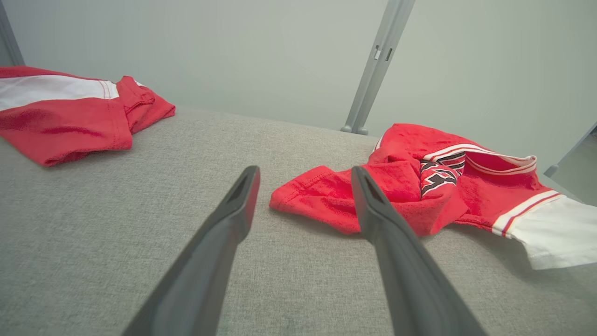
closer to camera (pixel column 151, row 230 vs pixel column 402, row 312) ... pixel column 402, row 312
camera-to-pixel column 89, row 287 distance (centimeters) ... 15.4
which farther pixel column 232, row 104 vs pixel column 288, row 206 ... pixel column 232, row 104
